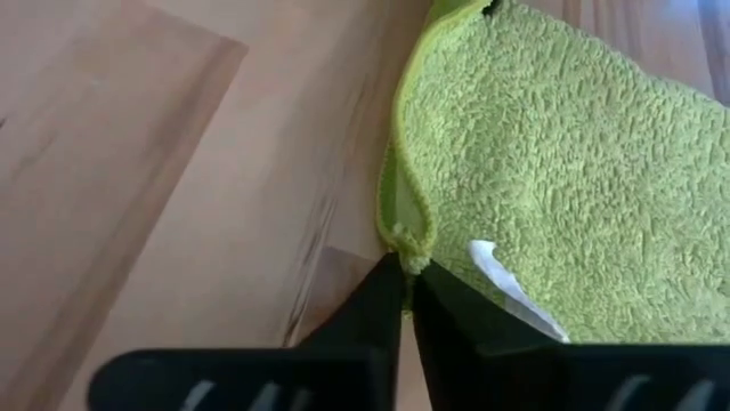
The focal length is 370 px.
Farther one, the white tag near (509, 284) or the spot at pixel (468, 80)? The spot at pixel (468, 80), it's more distant.
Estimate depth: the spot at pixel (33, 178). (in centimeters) I'd estimate 8.1 centimeters.
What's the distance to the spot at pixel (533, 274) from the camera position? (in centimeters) Maybe 11.4 centimeters.
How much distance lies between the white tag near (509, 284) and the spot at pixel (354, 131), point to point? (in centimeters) Looks like 6.5 centimeters.
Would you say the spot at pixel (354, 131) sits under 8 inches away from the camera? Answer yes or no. yes
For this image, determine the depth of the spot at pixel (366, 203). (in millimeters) It's about 104 millimeters away.
